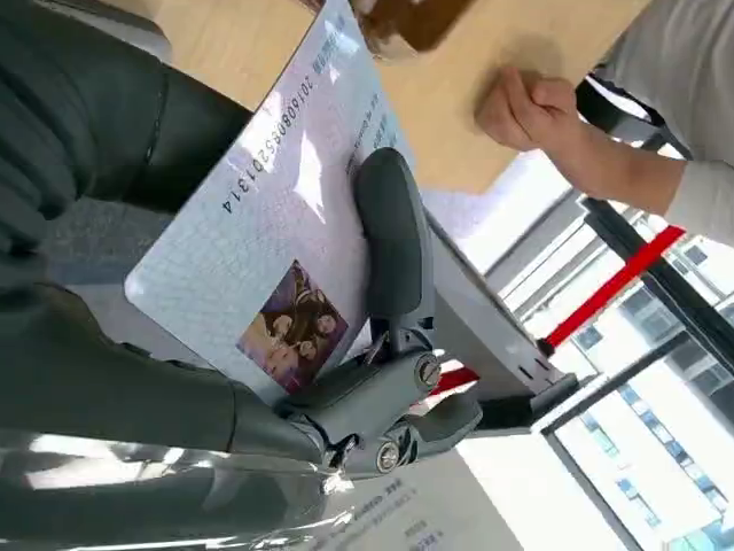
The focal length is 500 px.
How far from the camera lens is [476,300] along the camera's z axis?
143.1 centimetres

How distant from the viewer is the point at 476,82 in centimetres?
49.3

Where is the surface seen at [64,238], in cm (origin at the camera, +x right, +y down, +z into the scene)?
(-82.0, -10.1, 138.4)

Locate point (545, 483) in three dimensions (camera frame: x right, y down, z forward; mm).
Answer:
(1206, 1406, 3262)

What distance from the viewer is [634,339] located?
3.356 meters

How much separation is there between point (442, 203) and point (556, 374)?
122.9 centimetres

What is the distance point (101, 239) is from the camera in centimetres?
145.5

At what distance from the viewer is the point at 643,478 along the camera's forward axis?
3331mm

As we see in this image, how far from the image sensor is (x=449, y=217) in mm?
2509

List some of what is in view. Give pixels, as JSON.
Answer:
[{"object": "card", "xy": [276, 247]}]

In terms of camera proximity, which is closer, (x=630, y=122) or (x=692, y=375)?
(x=630, y=122)

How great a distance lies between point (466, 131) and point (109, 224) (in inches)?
47.69

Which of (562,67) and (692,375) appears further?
(692,375)

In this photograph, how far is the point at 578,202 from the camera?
125.06 inches

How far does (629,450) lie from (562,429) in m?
0.480

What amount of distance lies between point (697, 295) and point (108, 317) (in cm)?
302.5

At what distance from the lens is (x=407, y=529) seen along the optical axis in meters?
3.225

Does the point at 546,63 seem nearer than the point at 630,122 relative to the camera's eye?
Yes
